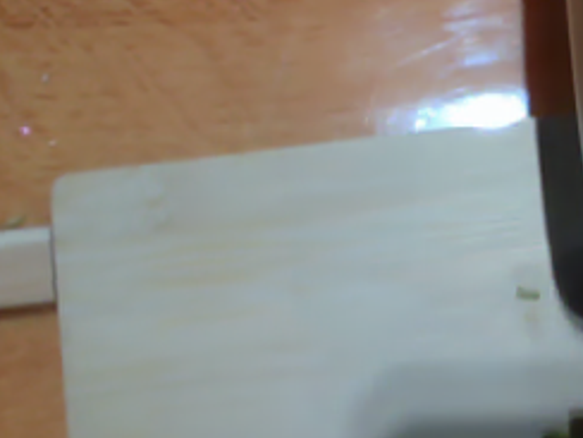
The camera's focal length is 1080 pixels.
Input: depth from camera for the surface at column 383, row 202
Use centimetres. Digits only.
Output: 27
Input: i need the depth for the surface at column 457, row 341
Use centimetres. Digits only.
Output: 26
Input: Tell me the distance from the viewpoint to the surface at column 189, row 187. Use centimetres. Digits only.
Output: 27
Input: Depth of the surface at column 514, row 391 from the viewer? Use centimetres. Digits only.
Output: 26
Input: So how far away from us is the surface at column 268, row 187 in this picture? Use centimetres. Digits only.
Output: 27
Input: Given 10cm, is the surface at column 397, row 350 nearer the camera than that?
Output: no
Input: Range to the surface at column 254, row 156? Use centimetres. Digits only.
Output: 27
